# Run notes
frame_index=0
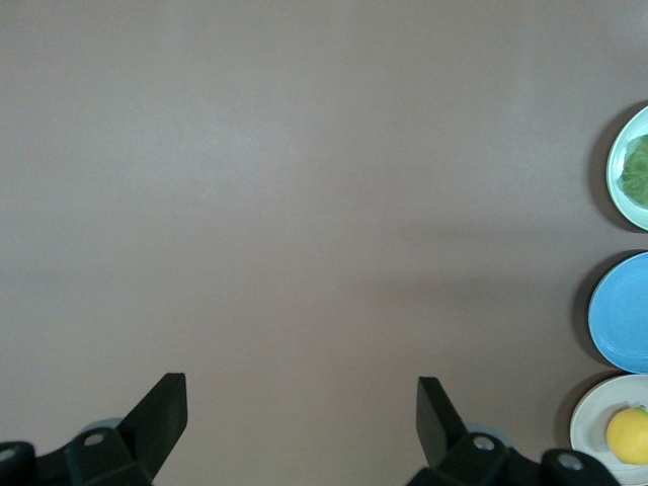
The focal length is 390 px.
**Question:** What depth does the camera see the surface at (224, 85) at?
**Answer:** 0.585 meters

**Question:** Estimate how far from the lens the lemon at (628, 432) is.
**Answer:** 0.612 meters

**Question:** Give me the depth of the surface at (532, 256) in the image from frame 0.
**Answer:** 0.612 meters

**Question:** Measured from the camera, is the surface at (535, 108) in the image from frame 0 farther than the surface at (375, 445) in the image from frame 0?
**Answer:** nope

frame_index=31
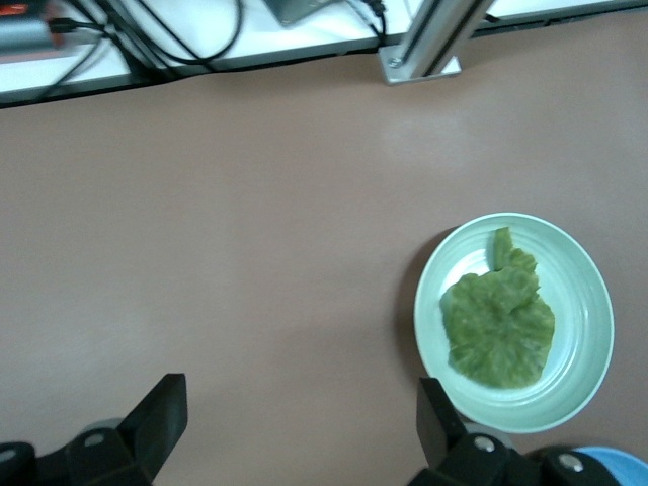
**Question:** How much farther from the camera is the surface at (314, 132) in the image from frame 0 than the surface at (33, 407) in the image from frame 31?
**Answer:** 0.281 meters

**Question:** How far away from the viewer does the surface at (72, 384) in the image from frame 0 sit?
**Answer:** 0.667 meters

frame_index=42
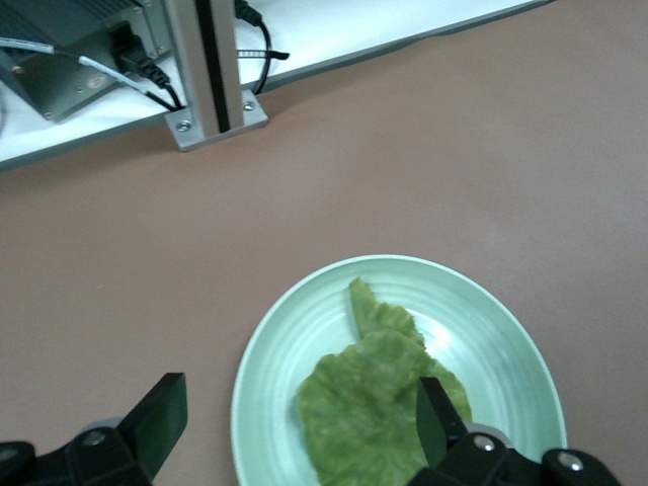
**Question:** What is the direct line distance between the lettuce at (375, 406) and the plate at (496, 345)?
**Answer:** 0.095 meters

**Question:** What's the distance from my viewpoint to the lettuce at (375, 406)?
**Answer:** 0.239 meters

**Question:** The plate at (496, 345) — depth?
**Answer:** 0.265 meters

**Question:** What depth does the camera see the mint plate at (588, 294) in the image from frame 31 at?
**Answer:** 0.380 meters

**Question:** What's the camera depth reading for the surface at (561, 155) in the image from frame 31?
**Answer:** 0.419 meters

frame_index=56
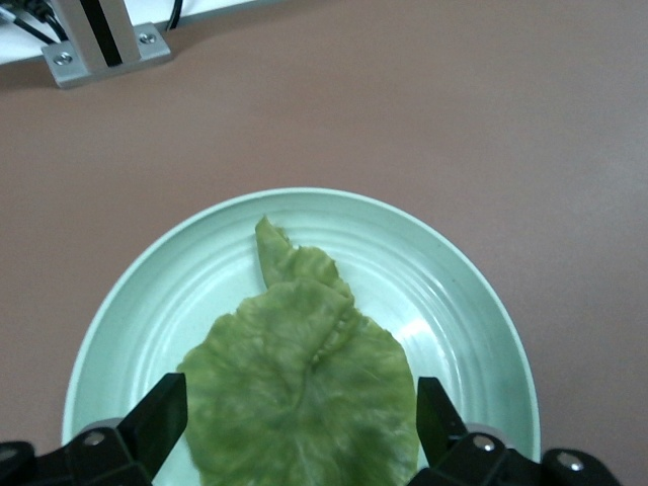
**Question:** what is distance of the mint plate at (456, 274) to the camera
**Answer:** 0.206 meters

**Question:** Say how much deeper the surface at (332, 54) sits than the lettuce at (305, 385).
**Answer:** 0.141 meters

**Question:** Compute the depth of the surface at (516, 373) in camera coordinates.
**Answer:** 0.183 meters

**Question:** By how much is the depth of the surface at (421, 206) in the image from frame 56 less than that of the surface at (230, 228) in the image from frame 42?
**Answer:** 0.050 meters

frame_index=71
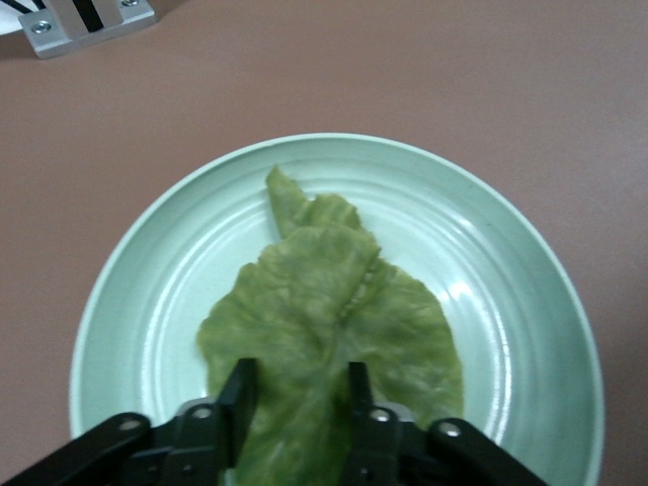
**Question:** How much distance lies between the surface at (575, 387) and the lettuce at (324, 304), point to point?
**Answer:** 0.102 meters

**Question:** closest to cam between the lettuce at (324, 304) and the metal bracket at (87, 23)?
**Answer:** the lettuce

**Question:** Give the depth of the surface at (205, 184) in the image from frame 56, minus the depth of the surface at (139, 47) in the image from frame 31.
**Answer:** -0.121 meters

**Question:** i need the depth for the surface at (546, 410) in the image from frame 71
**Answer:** 0.150 meters

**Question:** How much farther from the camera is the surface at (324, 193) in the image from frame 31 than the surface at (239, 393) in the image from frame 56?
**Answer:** 0.199 meters

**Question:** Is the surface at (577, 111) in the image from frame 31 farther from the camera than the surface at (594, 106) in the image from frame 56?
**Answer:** yep

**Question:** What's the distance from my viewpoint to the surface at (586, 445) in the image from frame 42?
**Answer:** 0.254 meters

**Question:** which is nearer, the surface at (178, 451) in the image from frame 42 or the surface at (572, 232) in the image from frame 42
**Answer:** the surface at (178, 451) in the image from frame 42

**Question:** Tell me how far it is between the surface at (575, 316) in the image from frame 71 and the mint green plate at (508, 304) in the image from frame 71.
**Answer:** 0.026 meters

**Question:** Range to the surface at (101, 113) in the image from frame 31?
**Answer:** 0.354 meters

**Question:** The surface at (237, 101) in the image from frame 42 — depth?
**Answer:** 0.314 meters

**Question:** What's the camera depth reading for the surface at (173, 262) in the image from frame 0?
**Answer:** 0.629 meters

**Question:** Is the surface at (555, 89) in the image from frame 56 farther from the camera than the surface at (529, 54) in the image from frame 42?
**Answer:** nope

